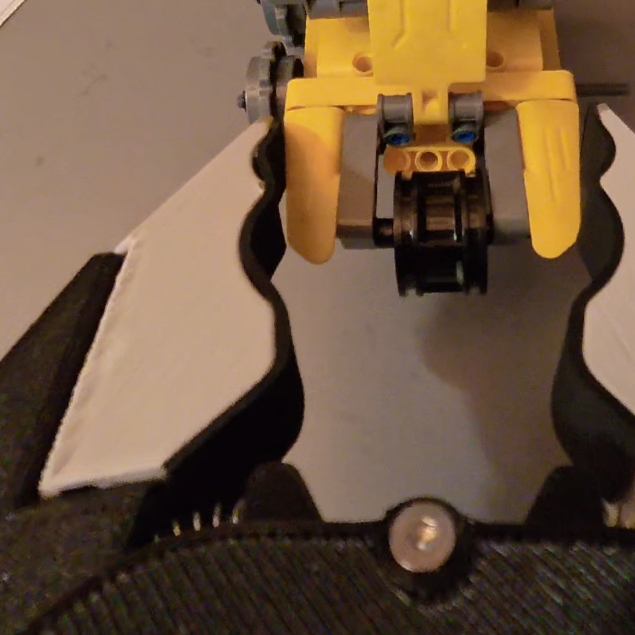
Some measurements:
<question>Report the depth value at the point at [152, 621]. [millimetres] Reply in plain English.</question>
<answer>The distance from the camera to the point at [152, 621] is 58mm.</answer>
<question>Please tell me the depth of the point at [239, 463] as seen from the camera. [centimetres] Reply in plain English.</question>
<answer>From where the picture was taken, the point at [239, 463] is about 7.7cm away.</answer>
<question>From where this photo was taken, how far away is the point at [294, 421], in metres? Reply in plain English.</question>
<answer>From the lens, the point at [294, 421] is about 0.083m away.</answer>
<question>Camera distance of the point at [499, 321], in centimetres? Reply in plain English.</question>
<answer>In this image, the depth of the point at [499, 321] is roughly 18.3cm.</answer>
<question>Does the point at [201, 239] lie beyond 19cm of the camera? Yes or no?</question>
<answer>No</answer>
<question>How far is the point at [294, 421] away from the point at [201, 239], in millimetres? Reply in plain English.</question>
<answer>Between the point at [294, 421] and the point at [201, 239], the distance is 34mm.</answer>
